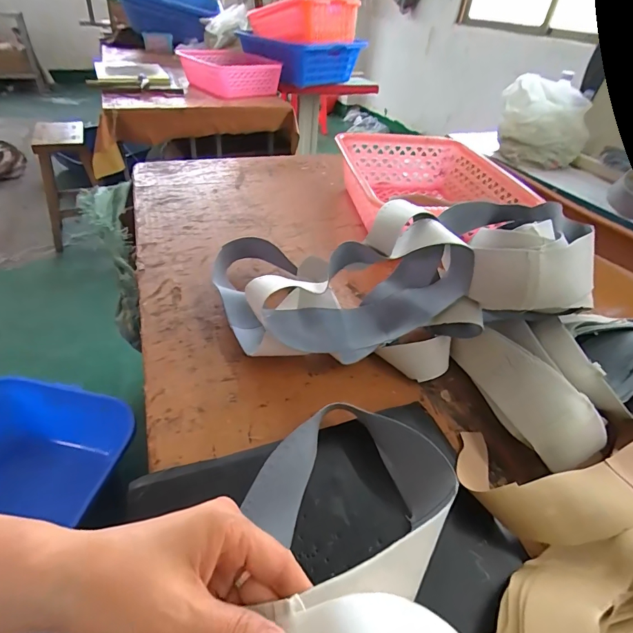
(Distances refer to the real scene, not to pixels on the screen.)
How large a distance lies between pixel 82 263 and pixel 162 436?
1.568m

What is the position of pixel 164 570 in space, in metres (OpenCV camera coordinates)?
(-0.075, 0.125, 0.193)

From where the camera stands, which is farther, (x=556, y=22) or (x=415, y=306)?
(x=556, y=22)

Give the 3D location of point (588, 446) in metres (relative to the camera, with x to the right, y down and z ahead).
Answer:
(0.270, 0.129, 0.389)

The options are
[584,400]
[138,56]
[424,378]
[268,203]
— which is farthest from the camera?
[138,56]

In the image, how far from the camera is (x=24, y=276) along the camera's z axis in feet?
5.325

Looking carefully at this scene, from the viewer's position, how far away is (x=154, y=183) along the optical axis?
2.951 ft

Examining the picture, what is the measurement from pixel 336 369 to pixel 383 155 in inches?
25.11

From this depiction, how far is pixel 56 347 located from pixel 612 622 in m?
1.636

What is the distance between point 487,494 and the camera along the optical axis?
338 mm

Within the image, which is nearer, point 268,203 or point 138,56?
point 268,203

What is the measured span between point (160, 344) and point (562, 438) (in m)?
0.473

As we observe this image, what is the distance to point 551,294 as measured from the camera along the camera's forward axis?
414 mm

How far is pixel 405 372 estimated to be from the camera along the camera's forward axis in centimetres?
49.3

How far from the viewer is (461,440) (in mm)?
436

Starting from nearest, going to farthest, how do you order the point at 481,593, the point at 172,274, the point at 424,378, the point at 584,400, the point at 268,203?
the point at 481,593, the point at 584,400, the point at 424,378, the point at 172,274, the point at 268,203

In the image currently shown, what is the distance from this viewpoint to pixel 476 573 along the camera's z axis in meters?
0.321

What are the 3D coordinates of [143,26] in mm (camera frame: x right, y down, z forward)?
(-828, -1390, 1882)

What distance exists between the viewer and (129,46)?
1987 millimetres

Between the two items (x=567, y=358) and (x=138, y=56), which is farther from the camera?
(x=138, y=56)

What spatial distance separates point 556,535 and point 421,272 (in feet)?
1.036

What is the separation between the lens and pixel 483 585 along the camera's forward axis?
0.314 meters

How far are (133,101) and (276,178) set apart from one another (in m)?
0.740
